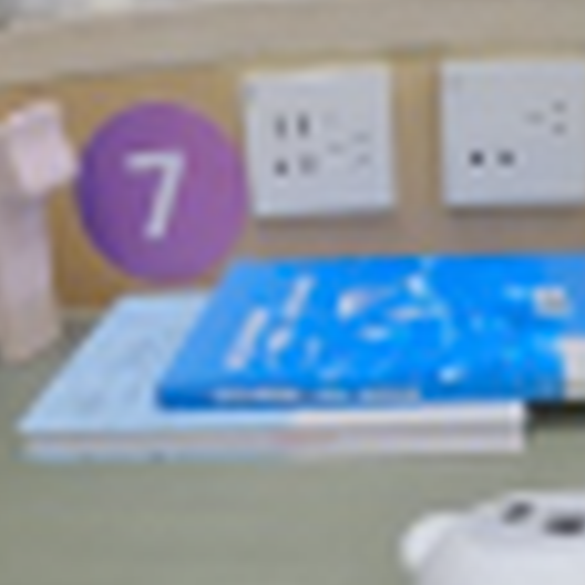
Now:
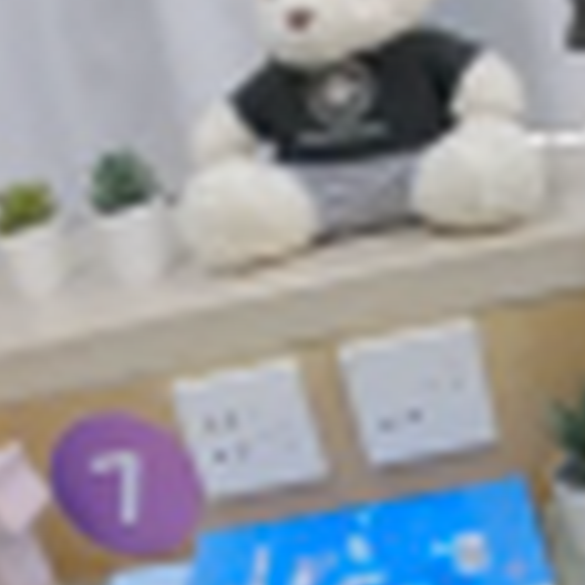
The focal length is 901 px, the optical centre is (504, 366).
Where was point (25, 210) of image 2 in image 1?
out of view
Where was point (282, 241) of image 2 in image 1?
out of view
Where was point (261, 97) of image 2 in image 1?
out of view
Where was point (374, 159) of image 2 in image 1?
out of view
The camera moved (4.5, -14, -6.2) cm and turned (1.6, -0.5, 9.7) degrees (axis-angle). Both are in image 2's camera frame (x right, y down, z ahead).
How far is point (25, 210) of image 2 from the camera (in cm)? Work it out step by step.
Same point in image 1: out of view, so can't triangulate
Depth by eye ≈ 64.2 cm
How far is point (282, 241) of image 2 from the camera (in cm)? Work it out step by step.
Same point in image 1: out of view, so can't triangulate
Depth by eye ≈ 58.8 cm
